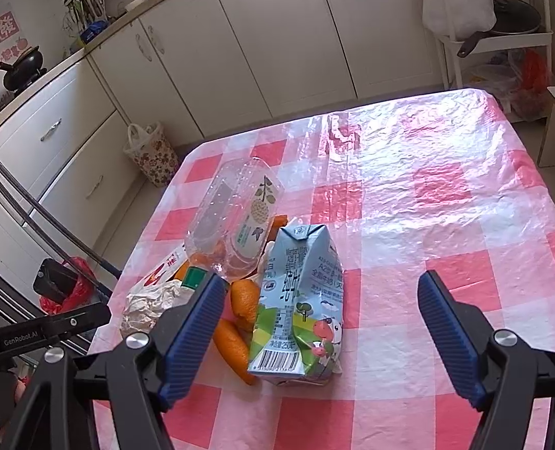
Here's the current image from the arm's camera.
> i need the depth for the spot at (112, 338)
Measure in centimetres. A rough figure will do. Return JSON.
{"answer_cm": 32}
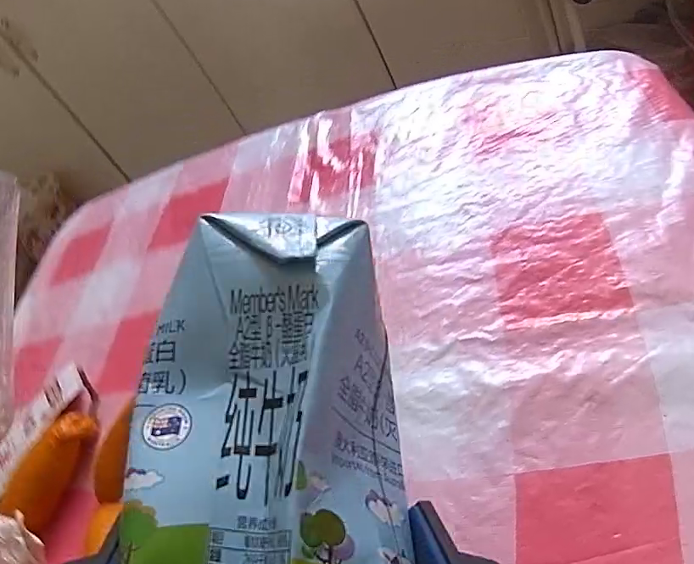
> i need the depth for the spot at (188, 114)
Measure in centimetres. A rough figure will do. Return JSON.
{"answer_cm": 117}
